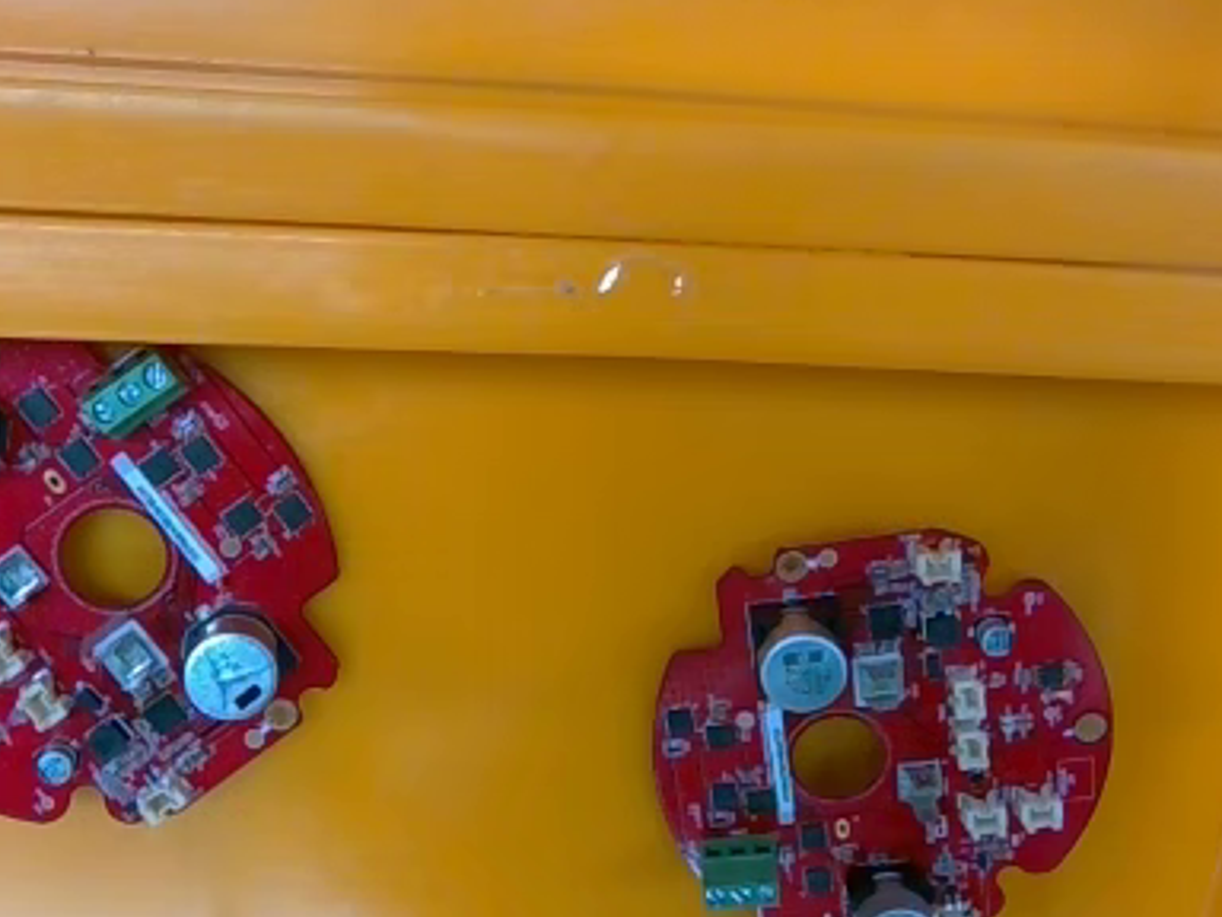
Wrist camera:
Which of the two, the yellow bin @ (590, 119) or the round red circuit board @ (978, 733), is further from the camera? The round red circuit board is deeper.
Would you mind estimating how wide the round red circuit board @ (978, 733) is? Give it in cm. Approximately 9 centimeters.
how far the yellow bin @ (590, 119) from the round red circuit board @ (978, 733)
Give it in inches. Looks like 6 inches.
